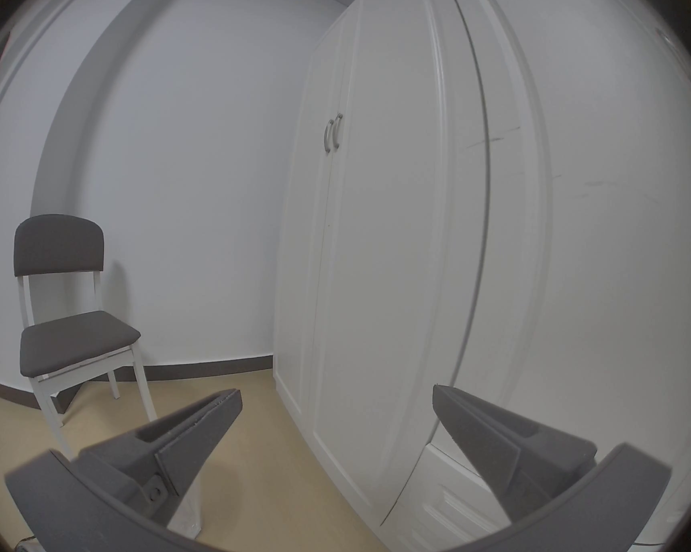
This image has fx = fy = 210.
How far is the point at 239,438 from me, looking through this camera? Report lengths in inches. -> 23.7 in.
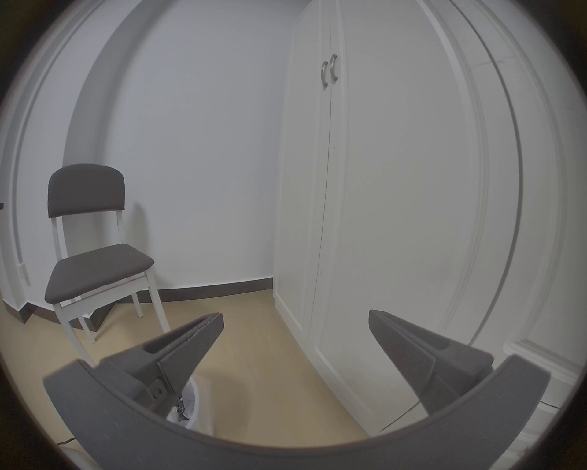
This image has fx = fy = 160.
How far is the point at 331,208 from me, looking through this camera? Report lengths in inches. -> 16.1 in.
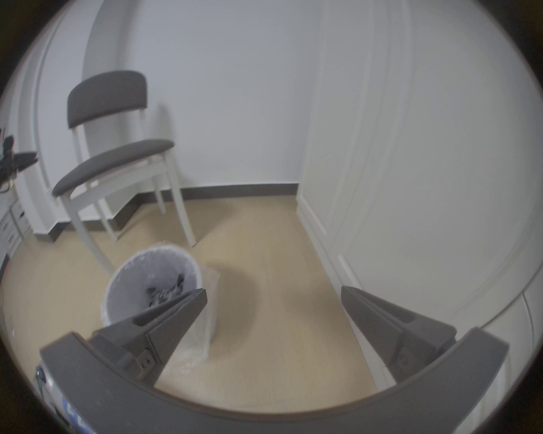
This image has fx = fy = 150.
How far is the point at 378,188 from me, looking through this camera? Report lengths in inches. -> 11.0 in.
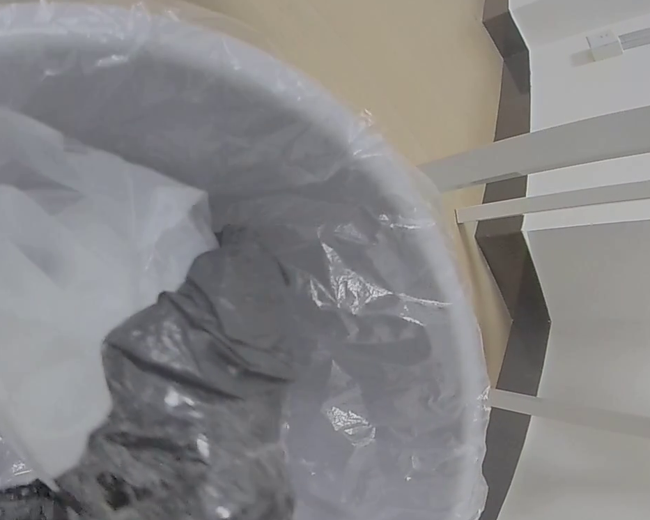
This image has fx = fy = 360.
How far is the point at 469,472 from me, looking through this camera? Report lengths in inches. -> 4.7 in.
